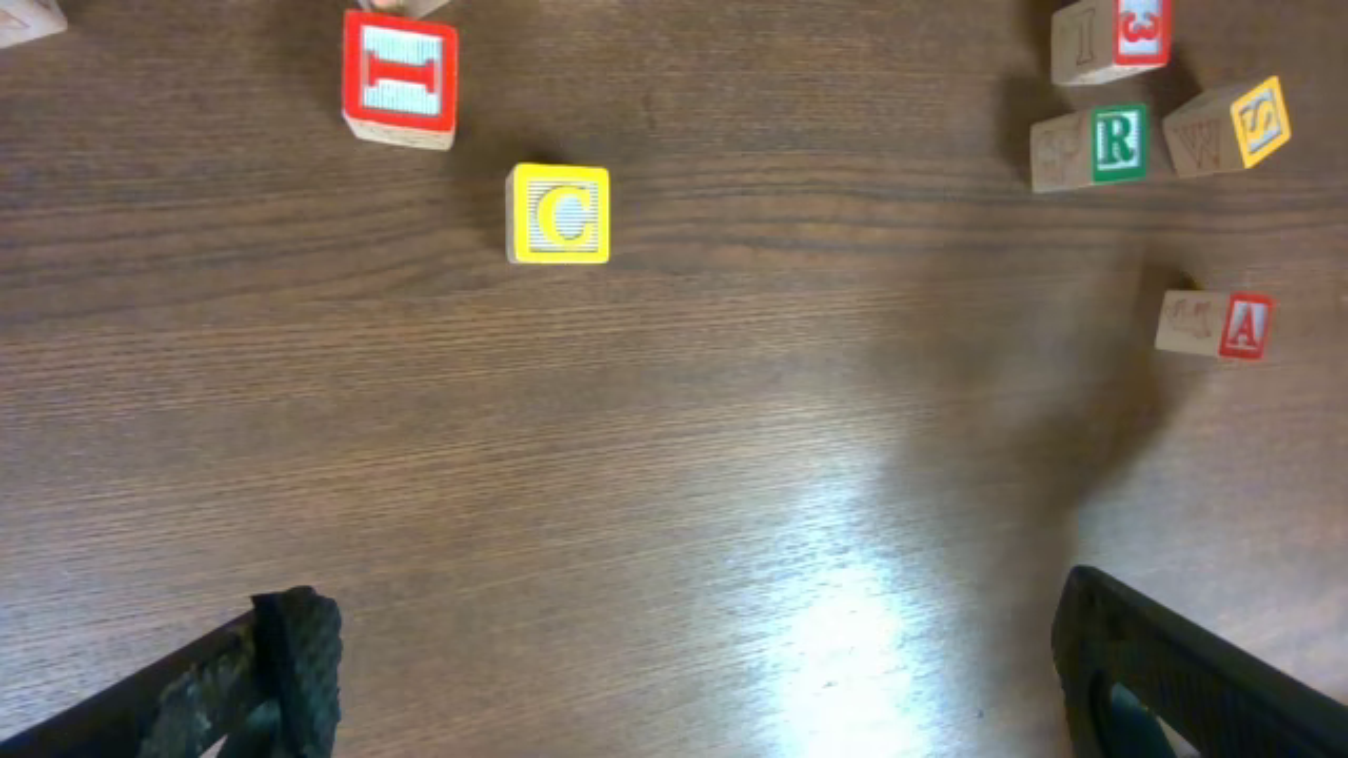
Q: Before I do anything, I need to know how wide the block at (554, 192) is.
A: 3.2 centimetres
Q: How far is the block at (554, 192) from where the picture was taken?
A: 21.4 centimetres
